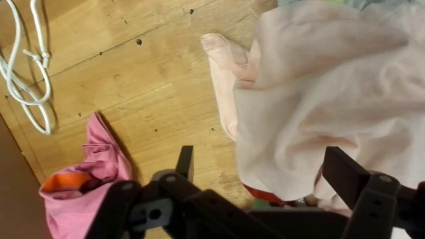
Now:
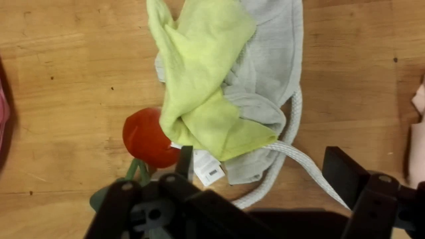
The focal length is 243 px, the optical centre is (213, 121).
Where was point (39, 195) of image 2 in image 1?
hidden
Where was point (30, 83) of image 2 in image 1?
[139, 138]
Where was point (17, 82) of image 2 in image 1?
[128, 139]
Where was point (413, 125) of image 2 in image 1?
out of view
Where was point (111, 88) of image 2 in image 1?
[212, 129]
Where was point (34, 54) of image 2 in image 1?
[134, 112]
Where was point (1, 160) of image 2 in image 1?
hidden
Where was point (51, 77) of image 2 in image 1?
[155, 129]
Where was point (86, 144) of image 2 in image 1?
[202, 181]
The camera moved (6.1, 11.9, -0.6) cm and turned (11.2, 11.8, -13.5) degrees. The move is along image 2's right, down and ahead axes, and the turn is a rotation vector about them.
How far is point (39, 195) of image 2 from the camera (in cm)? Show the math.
In image 1: hidden, so can't triangulate
Depth by eye ≈ 35.8 cm
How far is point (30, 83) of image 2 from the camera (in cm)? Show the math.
In image 1: (139, 138)
Lens distortion: small
With the camera's turn undone = (139, 138) rotated by (-11.2, -11.8, 13.5) degrees = (69, 164)
Disparity in y = 164 − 83 = 81 px
Pixels from centre = 164 − 121 = 43 px
Depth = (focal length × move down − pixels from centre × move ahead) ÷ disparity = (243 × 11.9 − 43 × (-0.6)) ÷ 81 = (2891.7 − (-25.8)) ÷ 81 = 2917.5 ÷ 81 = 36.0 cm
